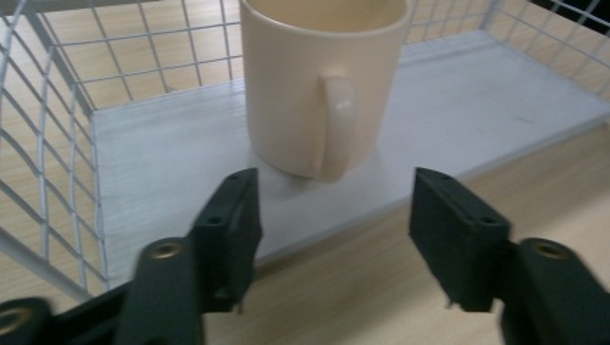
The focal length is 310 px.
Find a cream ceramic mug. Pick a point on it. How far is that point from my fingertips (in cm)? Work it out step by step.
Where the fingertips would meet: pixel (331, 193), depth ≈ 11.4 cm
Cream ceramic mug: pixel (322, 45), depth ≈ 12.5 cm
Ahead = object depth - fingertip depth = 12.5 - 11.4 = 1.1 cm
Right of the fingertips ≈ -0.3 cm
Down from the fingertips ≈ -5.8 cm
Distance = √(ahead² + right² + down²) = √(1.1² + (-0.3)² + (-5.8)²) = 5.9 cm
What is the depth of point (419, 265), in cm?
17.4
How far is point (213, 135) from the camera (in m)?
0.209
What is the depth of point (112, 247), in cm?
15.4
